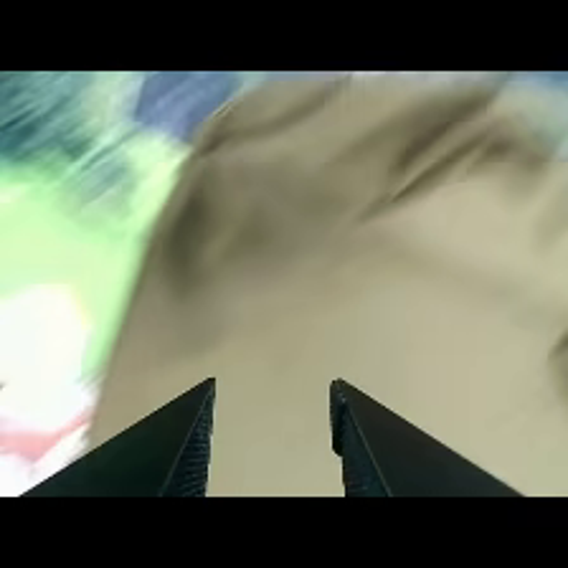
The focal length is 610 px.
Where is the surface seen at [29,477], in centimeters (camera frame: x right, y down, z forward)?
(-12.4, 9.6, 32.1)

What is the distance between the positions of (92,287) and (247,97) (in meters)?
0.13

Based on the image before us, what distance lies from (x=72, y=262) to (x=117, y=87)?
88mm

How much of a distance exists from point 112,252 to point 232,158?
0.262 feet

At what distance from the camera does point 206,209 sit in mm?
326

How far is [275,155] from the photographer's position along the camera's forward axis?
336mm

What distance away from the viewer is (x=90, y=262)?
30.7 cm

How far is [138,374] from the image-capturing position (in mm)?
332

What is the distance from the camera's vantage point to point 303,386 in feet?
1.21

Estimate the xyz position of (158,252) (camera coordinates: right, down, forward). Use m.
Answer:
(-0.056, -0.023, 0.321)

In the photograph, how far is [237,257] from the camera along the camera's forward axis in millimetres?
339

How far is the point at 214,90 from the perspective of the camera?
31.0cm

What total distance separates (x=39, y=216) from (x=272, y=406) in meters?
0.17

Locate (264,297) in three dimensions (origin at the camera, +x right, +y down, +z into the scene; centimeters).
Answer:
(0.0, 0.1, 35.1)

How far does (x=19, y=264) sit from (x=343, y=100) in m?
0.20

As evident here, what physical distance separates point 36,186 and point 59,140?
24 millimetres

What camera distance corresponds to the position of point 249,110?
321 mm

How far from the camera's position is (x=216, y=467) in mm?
357
